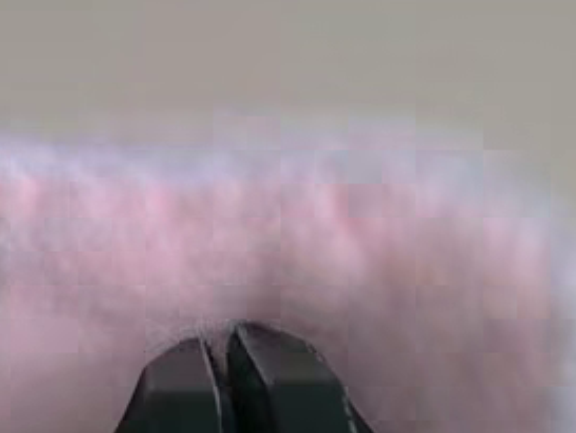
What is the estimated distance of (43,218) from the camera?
10.4 centimetres

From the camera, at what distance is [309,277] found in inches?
3.82

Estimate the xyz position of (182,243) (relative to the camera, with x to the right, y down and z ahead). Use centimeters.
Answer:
(-1.3, 0.3, 10.1)

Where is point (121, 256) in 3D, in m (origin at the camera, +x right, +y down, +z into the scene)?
(-0.020, 0.005, 0.101)

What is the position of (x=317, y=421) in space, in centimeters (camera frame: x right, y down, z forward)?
(0.3, 1.7, 7.0)

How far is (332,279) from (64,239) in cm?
3.4

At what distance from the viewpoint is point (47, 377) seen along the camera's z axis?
9.9 cm

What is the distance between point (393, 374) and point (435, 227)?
17 millimetres

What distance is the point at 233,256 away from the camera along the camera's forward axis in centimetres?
9.9

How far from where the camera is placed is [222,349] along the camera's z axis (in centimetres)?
9.4

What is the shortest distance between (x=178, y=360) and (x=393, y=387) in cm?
2.5

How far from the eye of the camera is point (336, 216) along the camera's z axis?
0.098 meters

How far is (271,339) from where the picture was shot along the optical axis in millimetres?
82

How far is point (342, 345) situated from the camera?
95 millimetres

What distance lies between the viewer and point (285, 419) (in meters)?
0.070
